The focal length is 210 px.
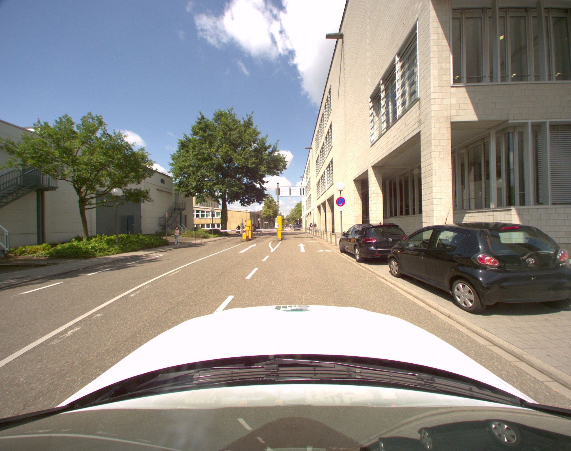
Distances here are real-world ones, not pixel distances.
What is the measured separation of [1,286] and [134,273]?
3.00 meters

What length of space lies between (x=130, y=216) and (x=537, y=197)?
29.7 metres

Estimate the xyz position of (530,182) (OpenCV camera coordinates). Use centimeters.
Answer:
(822, -142, 730)

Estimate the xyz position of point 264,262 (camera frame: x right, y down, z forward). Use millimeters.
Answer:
(-1009, 1530, 8675)

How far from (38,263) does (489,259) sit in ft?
51.4

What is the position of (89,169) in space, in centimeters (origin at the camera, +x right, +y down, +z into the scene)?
(-1042, -284, 1114)

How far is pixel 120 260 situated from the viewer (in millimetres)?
10520

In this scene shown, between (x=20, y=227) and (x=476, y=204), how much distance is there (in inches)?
1029

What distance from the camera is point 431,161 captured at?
7.38 metres

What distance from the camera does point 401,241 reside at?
549 centimetres

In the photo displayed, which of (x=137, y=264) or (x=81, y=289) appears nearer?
(x=81, y=289)

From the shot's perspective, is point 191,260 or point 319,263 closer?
point 319,263

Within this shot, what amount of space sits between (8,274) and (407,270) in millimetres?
12899

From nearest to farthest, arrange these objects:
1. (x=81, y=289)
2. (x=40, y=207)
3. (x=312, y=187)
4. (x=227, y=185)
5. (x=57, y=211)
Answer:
1. (x=81, y=289)
2. (x=40, y=207)
3. (x=57, y=211)
4. (x=227, y=185)
5. (x=312, y=187)

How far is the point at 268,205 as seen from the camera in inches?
2508

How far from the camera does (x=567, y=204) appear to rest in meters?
7.73

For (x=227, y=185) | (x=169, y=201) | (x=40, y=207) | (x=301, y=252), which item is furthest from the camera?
(x=169, y=201)

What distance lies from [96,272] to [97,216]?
1571 cm

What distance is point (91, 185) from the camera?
1191 cm

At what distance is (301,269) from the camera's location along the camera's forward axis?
7.12m

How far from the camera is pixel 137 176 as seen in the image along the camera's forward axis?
46.7 ft

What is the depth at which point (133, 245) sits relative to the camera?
14279 millimetres

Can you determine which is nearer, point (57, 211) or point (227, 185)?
point (57, 211)
